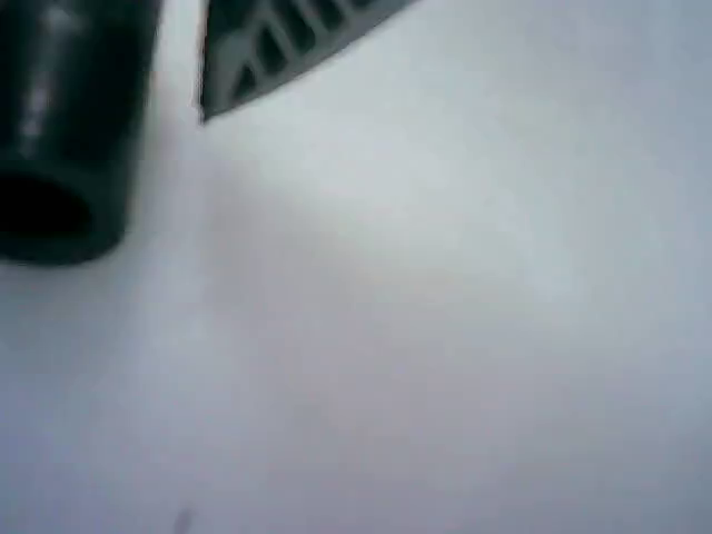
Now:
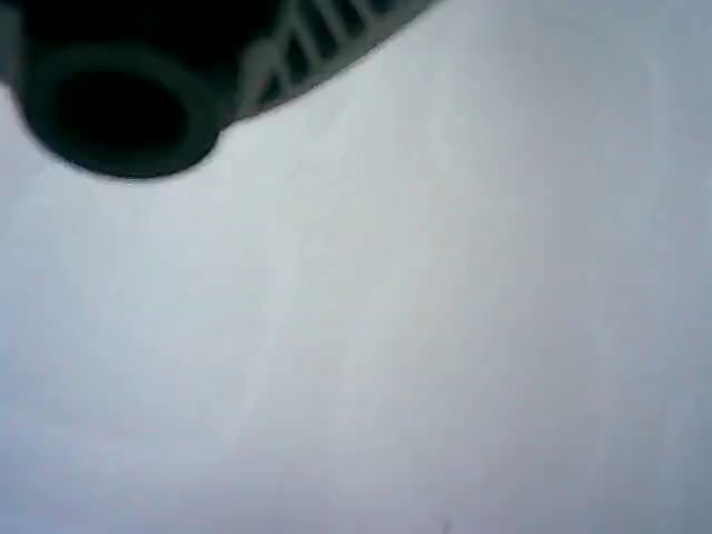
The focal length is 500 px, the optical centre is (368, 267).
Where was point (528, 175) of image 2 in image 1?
out of view
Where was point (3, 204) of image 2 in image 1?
out of view
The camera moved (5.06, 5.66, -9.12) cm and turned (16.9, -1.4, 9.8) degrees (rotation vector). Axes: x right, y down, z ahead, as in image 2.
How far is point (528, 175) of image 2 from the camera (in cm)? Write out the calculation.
Same point in image 1: out of view, so can't triangulate
Depth ≈ 22.2 cm
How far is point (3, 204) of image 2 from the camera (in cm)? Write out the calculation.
Same point in image 1: out of view, so can't triangulate
Depth ≈ 22.8 cm
